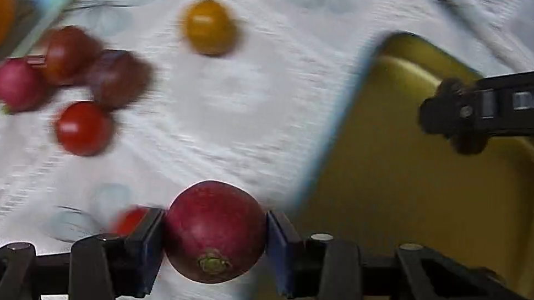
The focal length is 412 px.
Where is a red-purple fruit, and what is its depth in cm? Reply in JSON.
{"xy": [215, 238], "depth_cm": 12.7}
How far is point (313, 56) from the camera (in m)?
0.29
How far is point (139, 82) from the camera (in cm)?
25.7
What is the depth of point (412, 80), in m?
0.30
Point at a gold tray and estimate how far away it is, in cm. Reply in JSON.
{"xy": [424, 161], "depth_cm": 26.8}
